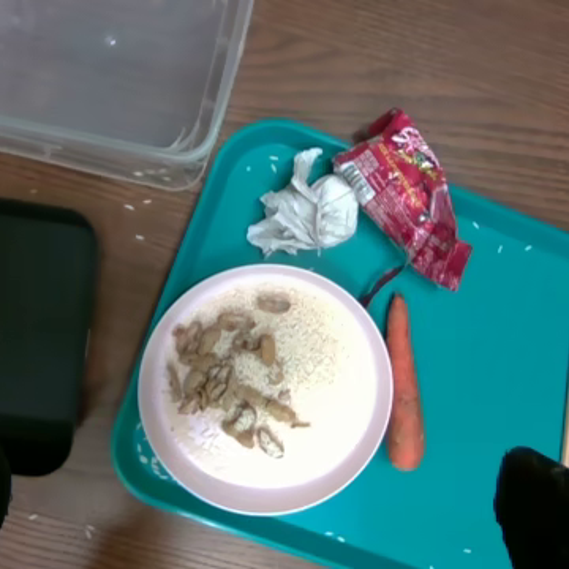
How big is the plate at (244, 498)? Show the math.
True size ≈ 18.5 cm
Opposite edges: (139, 389), (391, 389)
Size in pixels = 391 - 139 = 252 px
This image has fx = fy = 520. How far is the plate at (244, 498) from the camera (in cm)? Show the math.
Distance = focal length * true size / size in pixels = 520 * 18.5 / 252 = 38.2 cm
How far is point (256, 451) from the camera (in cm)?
39.0
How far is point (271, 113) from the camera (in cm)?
38.7
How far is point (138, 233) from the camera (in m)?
0.385
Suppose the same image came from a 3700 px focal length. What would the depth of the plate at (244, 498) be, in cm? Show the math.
Distance = focal length * true size / size in pixels = 3700 * 18.5 / 252 = 271.6 cm
